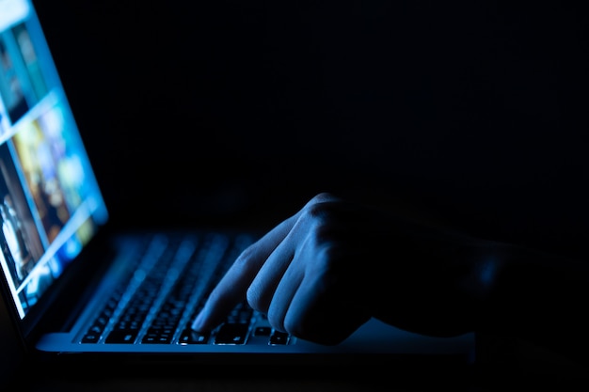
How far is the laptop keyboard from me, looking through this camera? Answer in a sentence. The picture puts the laptop keyboard at a depth of 563 mm.
